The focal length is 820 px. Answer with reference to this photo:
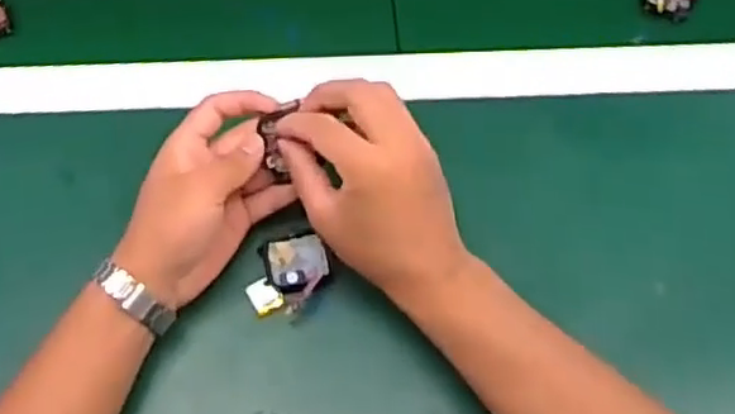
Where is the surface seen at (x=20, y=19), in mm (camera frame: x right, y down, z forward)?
(-270, -145, 604)

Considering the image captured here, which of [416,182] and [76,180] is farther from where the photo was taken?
[76,180]

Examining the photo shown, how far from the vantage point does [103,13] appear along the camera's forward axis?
61.5cm

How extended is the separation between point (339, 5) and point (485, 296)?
0.916ft

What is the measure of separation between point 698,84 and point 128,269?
415mm

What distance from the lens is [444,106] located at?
1.986 feet

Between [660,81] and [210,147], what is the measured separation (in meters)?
0.33

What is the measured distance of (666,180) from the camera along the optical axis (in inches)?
23.36

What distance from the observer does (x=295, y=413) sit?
19.56 inches

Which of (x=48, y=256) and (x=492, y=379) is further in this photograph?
(x=48, y=256)

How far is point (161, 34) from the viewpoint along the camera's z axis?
24.50 inches

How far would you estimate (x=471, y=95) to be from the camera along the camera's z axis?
60.3 cm

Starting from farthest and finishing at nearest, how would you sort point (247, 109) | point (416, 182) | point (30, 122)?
point (30, 122), point (247, 109), point (416, 182)

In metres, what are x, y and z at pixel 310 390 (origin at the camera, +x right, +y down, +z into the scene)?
(-0.036, 0.108, 0.504)

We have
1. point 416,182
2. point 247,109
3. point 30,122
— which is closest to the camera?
point 416,182

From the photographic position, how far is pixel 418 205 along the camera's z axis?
0.45 meters

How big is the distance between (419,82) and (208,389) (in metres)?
0.26

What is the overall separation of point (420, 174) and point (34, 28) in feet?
1.13

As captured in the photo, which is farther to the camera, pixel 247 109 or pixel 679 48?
pixel 679 48

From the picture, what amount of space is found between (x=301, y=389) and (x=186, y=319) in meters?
0.08

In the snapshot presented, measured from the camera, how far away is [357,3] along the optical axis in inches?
24.95

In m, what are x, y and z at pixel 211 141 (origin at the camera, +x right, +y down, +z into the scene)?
(-0.098, -0.042, 0.508)

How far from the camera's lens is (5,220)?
1.808ft
